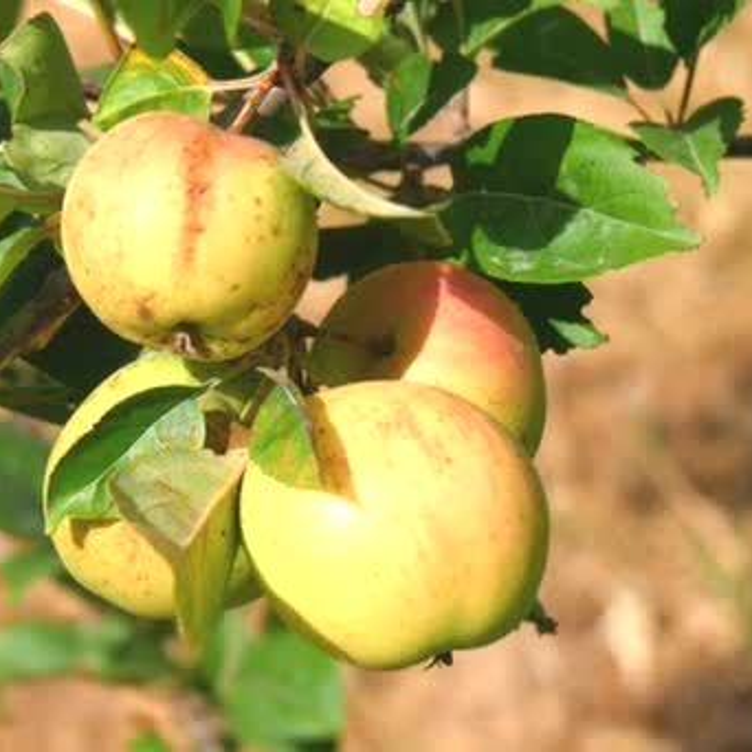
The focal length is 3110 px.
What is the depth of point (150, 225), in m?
0.666
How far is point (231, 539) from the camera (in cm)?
70.6
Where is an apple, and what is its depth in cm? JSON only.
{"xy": [401, 526], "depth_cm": 67.8}
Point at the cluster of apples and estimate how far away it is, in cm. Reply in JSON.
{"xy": [372, 403], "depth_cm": 69.3}
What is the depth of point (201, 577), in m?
0.688
